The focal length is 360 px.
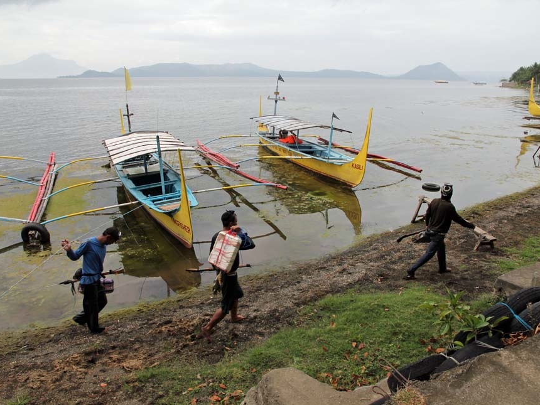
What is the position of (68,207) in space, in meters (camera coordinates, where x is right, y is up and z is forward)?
(-8.08, -0.20, 14.08)

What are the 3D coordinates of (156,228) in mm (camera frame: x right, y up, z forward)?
(-3761, -869, 11666)

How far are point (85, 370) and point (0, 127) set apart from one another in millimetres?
38037

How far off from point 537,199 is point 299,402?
1319cm

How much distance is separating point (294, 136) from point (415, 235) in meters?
10.9

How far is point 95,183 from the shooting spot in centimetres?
1726

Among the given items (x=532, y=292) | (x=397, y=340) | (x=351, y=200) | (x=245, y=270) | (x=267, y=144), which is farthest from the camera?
(x=267, y=144)

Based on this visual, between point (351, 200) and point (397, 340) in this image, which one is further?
point (351, 200)

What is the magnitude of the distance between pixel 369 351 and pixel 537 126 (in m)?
37.3

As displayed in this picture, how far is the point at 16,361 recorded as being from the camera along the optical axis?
215 inches

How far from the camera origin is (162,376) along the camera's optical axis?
15.2ft

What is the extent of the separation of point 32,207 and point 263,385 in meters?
13.4

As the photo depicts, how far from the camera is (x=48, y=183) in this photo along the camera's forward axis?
15.9 meters

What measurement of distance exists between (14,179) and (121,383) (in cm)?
1342

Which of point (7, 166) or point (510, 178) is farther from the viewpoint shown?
point (7, 166)

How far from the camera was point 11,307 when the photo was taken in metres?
7.76

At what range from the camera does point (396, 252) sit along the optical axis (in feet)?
29.5

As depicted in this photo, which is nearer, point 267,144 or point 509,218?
point 509,218

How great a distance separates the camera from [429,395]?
2.98 meters

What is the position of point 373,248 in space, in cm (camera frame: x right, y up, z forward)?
(281, -124, 973)

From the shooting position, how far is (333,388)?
3837mm

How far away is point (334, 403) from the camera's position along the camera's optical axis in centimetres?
345

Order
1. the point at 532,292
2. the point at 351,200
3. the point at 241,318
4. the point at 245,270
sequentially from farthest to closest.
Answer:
the point at 351,200 → the point at 245,270 → the point at 241,318 → the point at 532,292
